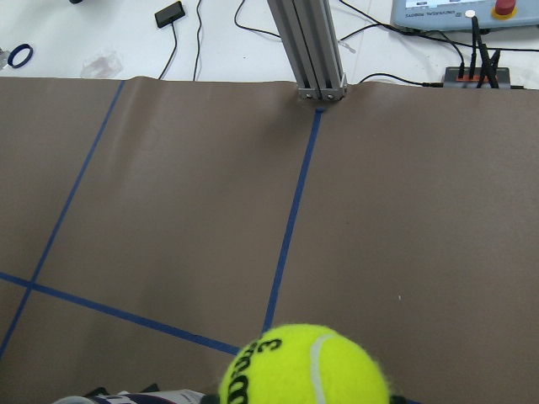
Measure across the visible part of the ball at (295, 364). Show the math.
Actual size ≈ 5.5 cm
Opposite edges: (231, 364), (376, 364)
Size in the image = 376 − 231 = 145 px
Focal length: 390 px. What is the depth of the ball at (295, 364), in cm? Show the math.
Depth = focal length × actual size / size in the image = 390 × 5.5 / 145 = 14.8 cm
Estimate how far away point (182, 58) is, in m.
0.877
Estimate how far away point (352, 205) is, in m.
0.506
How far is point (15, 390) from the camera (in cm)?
55.1
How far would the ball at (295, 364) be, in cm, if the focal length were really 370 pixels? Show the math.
Depth = focal length × actual size / size in the image = 370 × 5.5 / 145 = 14.0 cm
